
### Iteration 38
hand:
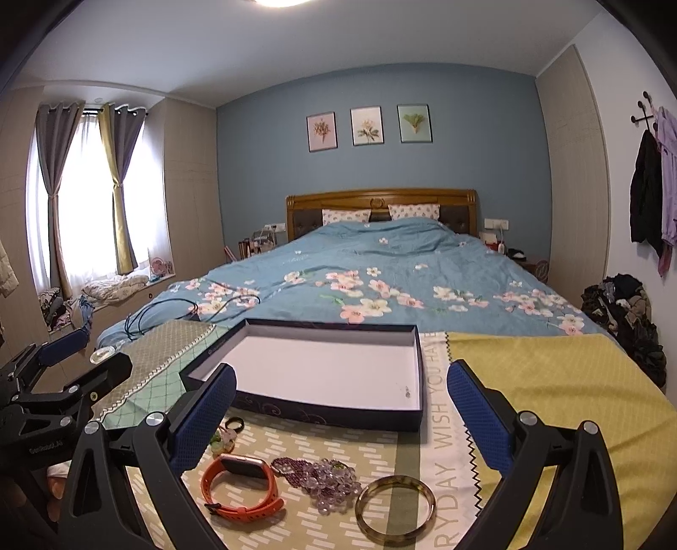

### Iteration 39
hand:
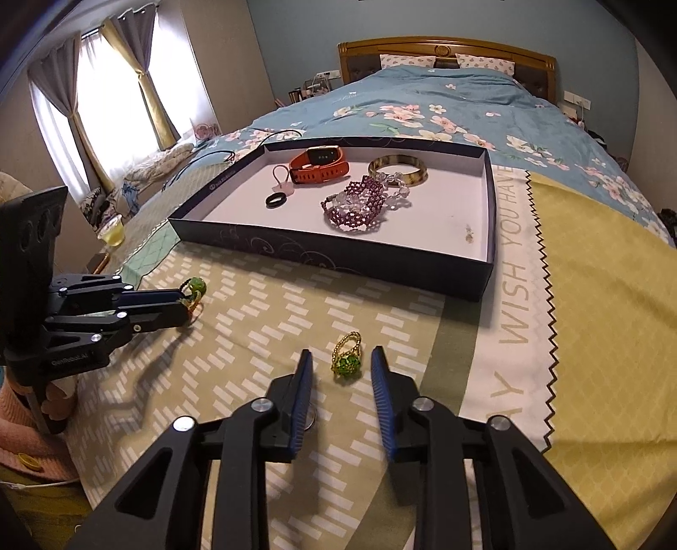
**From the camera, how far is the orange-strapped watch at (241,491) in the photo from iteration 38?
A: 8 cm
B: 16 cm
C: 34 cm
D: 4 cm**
B

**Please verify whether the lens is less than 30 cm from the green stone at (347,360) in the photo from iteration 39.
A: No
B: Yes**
B

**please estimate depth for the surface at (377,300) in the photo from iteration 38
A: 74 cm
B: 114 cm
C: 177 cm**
A

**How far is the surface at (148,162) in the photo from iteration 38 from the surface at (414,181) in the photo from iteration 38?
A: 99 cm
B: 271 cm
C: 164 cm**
B

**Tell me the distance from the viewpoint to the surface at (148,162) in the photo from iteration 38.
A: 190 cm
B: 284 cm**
A

